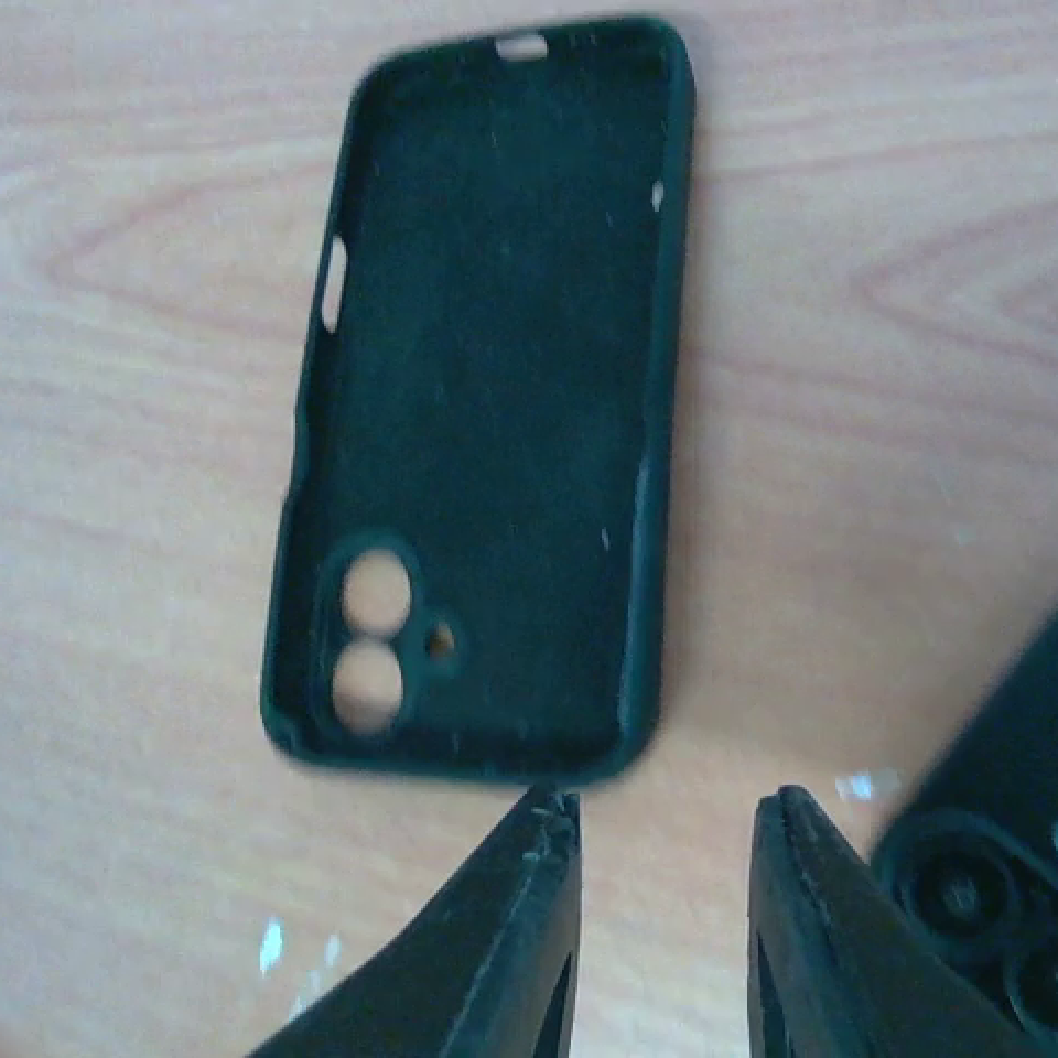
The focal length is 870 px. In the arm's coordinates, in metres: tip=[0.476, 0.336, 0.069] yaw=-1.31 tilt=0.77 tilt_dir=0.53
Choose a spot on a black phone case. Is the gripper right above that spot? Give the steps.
Black phone case: pixel (486, 406)
Spot straight below the gripper: (752, 792)
Gap right in the image ≈ -0.049 m
Gap up in the image ≈ 0.072 m
Image right, in the arm's axes = (cos(yaw), sin(yaw)) = (cos(-1.31), sin(-1.31)) = (0.258, -0.966)
Image up, in the arm's axes = (-sin(yaw), cos(yaw)) = (0.966, 0.258)
Move = gap right × image right + gap up × image up = -0.049 × (0.258, -0.966) + 0.072 × (0.966, 0.258) = (0.057, 0.066) m
Target = tip + move = (0.476, 0.336) + (0.057, 0.066) = (0.533, 0.402) m
Length of the move = √(0.057² + 0.066²) = 0.087 m
Lined up (within 0.02 m)? 0.087 ≥ 0.02, so no
